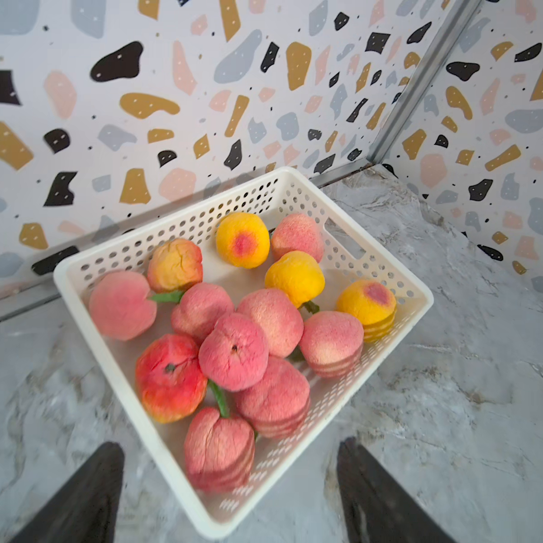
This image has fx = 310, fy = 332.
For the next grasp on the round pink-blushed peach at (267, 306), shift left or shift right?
right
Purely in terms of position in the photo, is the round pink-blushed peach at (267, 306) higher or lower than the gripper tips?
higher
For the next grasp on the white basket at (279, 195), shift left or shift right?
right
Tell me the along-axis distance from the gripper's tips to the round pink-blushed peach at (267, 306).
about 20.6 cm
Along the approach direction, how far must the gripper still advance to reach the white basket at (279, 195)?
about 40.5 cm
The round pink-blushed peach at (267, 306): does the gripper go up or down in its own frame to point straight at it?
down
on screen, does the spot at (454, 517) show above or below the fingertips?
below
